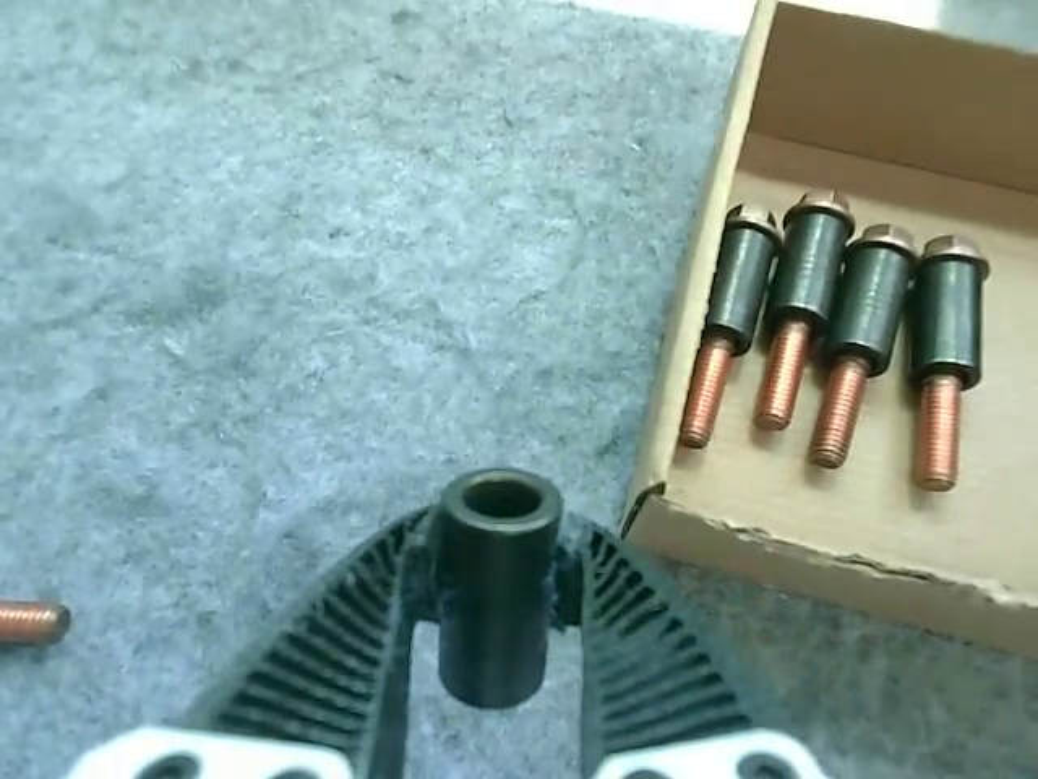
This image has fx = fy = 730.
Operator: will need to grip the black sleeve, how wide is it
No need to be exact.
Robot: 2 cm
Operator: If you measured the black sleeve with a tape, what would you get along its longest side? No need to be exact.
Robot: 4 cm
Operator: Estimate depth: the box. No need to be exact.
Robot: 14 cm
